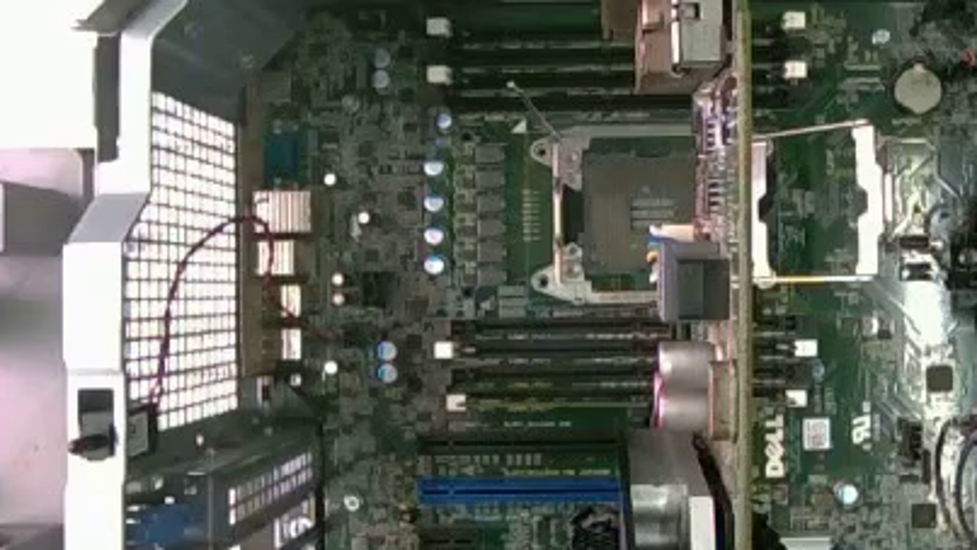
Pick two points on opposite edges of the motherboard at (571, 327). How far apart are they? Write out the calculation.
Actual size ≈ 29.2 cm
Edge pixels: (278, 326), (974, 329)
Size in pixels = √((974 − 278)² + (329 − 326)²) = 696 px
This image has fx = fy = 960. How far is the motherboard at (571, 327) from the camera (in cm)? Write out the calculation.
Depth = focal length × actual size ÷ size in pixels = 960 × 29.2 ÷ 696 = 40.3 cm
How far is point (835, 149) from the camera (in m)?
0.41
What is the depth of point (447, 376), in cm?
40.6
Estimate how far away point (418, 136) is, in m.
0.41
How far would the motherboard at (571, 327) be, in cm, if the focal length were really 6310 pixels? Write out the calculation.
Depth = focal length × actual size ÷ size in pixels = 6310 × 29.2 ÷ 696 = 264.7 cm
